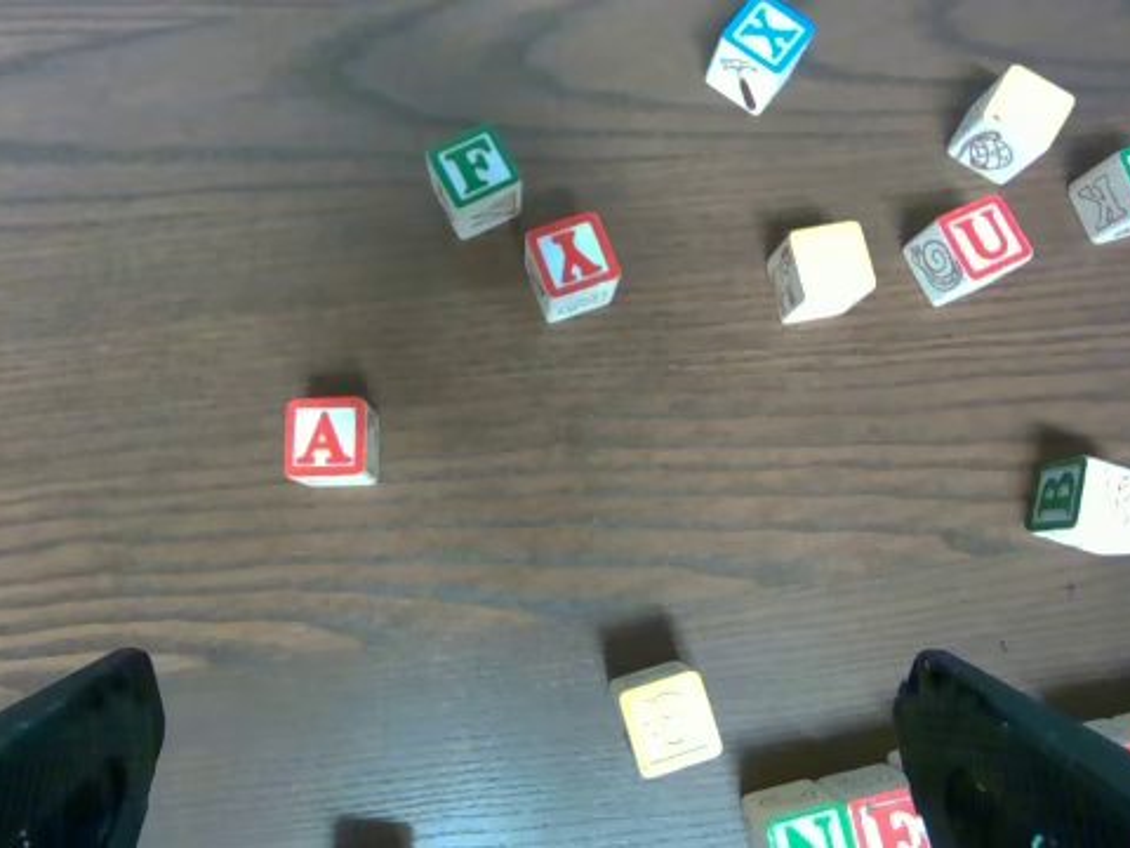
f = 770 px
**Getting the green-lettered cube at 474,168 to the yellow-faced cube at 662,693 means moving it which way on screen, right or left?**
right

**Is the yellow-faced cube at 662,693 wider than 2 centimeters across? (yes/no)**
yes

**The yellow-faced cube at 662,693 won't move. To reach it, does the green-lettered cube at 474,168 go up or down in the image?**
down

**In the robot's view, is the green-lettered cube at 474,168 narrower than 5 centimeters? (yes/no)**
yes

